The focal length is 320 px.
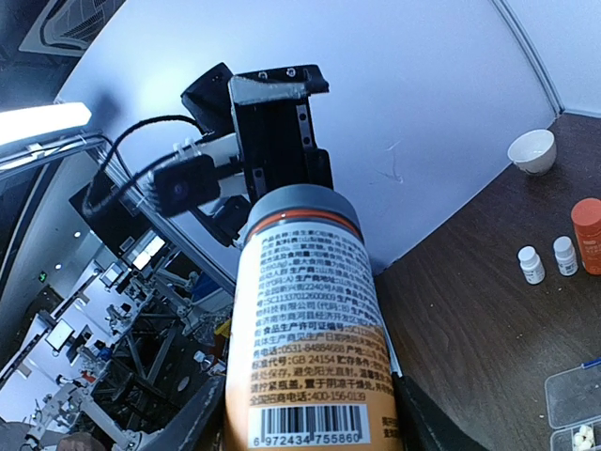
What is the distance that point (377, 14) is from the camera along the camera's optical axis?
59.6 centimetres

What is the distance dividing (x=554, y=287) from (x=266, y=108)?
474 millimetres

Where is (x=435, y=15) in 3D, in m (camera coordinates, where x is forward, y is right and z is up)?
(0.593, 0.304, 0.484)

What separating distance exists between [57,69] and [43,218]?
8.102 feet

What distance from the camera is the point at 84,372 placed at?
2.44 metres

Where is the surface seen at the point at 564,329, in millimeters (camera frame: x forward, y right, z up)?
(319, 356, -145)

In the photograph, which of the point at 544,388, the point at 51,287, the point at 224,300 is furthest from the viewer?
the point at 51,287

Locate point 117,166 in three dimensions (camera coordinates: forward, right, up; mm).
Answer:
(698, -470, 141)

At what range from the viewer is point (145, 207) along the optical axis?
728 mm

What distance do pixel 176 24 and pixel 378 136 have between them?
53.9cm

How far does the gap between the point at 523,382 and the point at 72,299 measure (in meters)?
4.19

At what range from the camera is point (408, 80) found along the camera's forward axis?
65.3 centimetres

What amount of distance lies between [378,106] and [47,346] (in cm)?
364.9

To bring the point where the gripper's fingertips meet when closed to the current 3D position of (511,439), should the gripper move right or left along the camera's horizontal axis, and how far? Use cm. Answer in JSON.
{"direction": "right", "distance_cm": 25.2}

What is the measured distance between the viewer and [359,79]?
65.3cm

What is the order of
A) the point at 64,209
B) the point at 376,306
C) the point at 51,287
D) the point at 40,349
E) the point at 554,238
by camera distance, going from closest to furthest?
the point at 376,306, the point at 554,238, the point at 40,349, the point at 64,209, the point at 51,287

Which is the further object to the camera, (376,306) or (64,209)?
(64,209)

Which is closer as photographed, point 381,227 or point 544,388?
point 544,388

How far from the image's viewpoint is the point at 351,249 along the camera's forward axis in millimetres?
107

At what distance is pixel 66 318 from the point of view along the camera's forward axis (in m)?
2.66

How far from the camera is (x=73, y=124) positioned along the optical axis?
53.0cm

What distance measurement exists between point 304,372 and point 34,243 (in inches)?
211.77

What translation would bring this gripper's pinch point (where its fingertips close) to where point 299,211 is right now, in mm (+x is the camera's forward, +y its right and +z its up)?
(22, -4, 59)

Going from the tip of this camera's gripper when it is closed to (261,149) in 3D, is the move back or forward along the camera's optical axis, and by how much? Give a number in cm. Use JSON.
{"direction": "forward", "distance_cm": 13.8}

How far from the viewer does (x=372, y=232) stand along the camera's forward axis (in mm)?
790

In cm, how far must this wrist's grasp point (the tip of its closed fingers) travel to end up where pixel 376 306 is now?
3.5

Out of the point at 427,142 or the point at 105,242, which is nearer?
the point at 427,142
